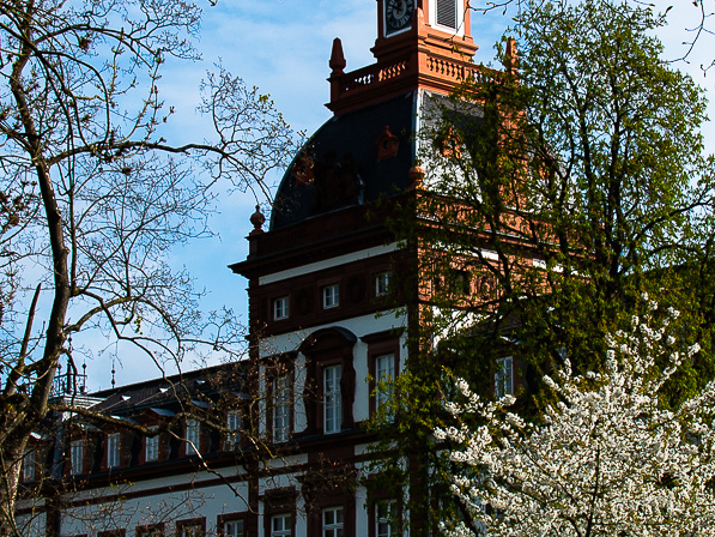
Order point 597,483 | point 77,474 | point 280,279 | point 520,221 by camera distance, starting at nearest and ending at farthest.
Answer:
1. point 597,483
2. point 520,221
3. point 280,279
4. point 77,474

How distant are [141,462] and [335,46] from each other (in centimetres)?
1545

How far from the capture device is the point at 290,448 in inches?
1599

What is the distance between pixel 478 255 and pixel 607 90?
3645 mm

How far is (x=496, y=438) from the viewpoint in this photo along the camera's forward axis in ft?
80.0

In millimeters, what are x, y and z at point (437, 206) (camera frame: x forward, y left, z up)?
(26961, -1461, 1122)

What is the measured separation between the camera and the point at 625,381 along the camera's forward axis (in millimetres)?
21371

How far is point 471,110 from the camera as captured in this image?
130ft

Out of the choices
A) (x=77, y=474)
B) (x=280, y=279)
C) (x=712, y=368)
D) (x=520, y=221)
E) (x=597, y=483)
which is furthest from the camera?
(x=77, y=474)

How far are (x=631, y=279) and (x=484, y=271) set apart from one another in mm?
3002

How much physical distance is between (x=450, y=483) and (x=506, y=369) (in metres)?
15.1

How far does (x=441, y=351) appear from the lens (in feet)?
84.7

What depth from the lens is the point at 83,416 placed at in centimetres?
1690

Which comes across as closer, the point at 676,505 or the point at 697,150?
the point at 676,505

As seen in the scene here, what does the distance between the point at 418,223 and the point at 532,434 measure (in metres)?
4.98

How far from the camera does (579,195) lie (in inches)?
1004

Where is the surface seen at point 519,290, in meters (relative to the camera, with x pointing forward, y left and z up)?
(25.43, -2.78, -0.38)

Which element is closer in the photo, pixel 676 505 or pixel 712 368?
pixel 676 505

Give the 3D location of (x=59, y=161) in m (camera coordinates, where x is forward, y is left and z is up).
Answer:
(12.11, 2.38, 0.86)

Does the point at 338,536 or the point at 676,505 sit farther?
the point at 338,536

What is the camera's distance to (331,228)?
42330 millimetres

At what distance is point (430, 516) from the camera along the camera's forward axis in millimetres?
25622

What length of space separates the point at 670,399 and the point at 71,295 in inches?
428
